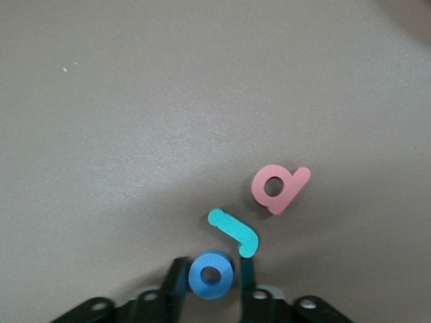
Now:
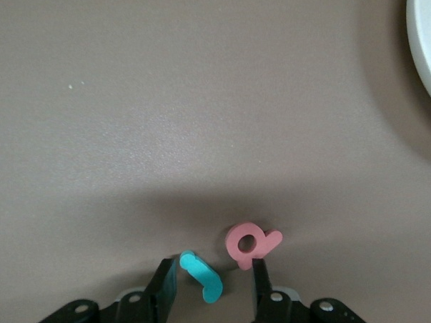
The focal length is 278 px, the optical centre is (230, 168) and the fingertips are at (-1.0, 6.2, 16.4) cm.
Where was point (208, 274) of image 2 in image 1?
[241, 228]
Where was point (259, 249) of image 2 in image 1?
[287, 190]
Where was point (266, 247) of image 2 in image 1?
[295, 186]
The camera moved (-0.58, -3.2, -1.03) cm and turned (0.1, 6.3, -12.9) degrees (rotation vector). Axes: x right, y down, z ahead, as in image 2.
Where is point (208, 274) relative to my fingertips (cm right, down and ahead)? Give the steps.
In image 1: (241, 228)
Lens distortion: small
Corrected for the turn = (241, 228) rotated by (-0.1, -6.3, 12.9) degrees = (197, 226)
Shift in y = 226 − 274 = -48 px
Pixels from centre = 226 − 168 = 58 px
Depth = (focal length × move down − pixels from centre × move ahead) ÷ shift = (278 × (-3.2) − 58 × (-1.03)) ÷ (-48) = (-889.6 − (-59.74)) ÷ (-48) = -829.86 ÷ (-48) = 17.3 cm
Right of the camera = (x − centre x) × depth ÷ focal length = (208 − 230) × 17.3 ÷ 278 = -1.4 cm
Down from the camera = (y − centre y) × depth ÷ focal length = (274 − 168) × 17.3 ÷ 278 = 6.6 cm
Offset = (right, down, depth) − fingertips = (-1.4, 6.6, 17.3) − (-1.0, 6.2, 16.4) = (-0.4, 0.4, 0.9) cm
Between the fingers? maybe
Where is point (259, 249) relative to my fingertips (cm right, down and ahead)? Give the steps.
In image 1: (287, 190)
Lens distortion: small
Corrected for the turn = (287, 190) rotated by (-0.1, -6.3, 12.9) degrees = (250, 199)
Shift in y = 199 − 249 = -50 px
Pixels from centre = 199 − 168 = 31 px
Depth = (focal length × move down − pixels from centre × move ahead) ÷ shift = (278 × (-3.2) − 31 × (-1.03)) ÷ (-50) = (-889.6 − (-31.93)) ÷ (-50) = -857.67 ÷ (-50) = 17.2 cm
Right of the camera = (x − centre x) × depth ÷ focal length = (259 − 230) × 17.2 ÷ 278 = 1.8 cm
Down from the camera = (y − centre y) × depth ÷ focal length = (249 − 168) × 17.2 ÷ 278 = 5.0 cm
Offset = (right, down, depth) − fingertips = (1.8, 5.0, 17.2) − (-1.0, 6.2, 16.4) = (2.8, -1.2, 0.8) cm
Between the fingers? maybe
